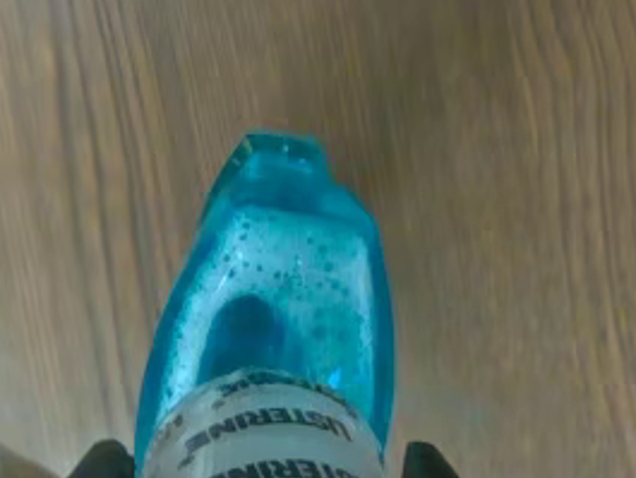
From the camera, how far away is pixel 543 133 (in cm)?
27.2

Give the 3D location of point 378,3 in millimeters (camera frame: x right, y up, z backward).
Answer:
(21, 82, -269)

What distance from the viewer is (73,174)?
27.4cm

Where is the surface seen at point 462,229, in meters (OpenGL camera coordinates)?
(0.049, 0.004, -0.275)

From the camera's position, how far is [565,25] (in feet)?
0.883

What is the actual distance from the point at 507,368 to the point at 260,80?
132 mm

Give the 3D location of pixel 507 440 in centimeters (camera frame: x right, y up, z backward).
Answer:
(6.6, -7.0, -28.1)

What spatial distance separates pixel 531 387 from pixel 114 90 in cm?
18.0

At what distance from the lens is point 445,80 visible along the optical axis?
10.67 inches

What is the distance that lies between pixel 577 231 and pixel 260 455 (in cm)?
21.3

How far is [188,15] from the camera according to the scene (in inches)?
10.62

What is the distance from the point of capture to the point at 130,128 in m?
0.273

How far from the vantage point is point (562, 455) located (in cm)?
28.1

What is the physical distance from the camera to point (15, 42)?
271 millimetres

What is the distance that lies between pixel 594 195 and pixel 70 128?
18.5 centimetres

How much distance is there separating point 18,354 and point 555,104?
0.690ft

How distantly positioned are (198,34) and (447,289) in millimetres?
125

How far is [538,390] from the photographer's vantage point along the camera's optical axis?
27.9 cm
